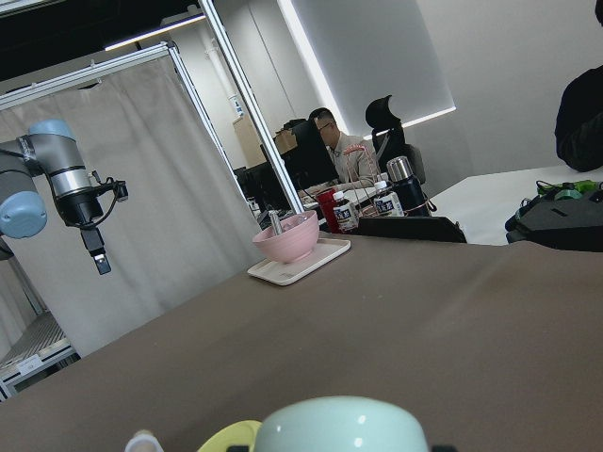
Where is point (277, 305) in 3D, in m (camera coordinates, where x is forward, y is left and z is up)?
(0.939, 0.054, -0.175)

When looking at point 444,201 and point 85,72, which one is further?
point 85,72

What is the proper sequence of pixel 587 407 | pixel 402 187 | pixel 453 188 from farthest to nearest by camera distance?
pixel 453 188 > pixel 402 187 > pixel 587 407

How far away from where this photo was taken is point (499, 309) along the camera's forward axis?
561 millimetres

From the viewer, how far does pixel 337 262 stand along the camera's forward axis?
3.427ft

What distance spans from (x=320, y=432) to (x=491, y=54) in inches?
124.91

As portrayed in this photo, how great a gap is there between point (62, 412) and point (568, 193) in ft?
3.596

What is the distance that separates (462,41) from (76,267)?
2.729m

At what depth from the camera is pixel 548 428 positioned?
0.362 meters

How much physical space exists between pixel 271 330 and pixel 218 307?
0.336m

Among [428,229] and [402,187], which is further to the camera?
[402,187]

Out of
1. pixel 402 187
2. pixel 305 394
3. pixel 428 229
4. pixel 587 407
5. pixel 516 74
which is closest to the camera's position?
pixel 587 407

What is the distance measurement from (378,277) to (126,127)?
1.410 m

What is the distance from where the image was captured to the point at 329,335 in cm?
69.9

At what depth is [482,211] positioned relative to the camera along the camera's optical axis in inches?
49.79

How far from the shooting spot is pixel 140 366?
0.938 m

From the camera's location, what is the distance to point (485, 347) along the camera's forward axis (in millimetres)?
501

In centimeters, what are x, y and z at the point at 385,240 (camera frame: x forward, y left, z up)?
(104.6, -20.0, -3.8)

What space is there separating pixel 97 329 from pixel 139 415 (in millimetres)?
1200

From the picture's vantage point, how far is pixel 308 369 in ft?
2.048

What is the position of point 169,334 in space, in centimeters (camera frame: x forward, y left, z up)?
(107.3, 32.9, -27.2)

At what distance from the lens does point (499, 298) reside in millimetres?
588

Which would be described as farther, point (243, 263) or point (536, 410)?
point (243, 263)
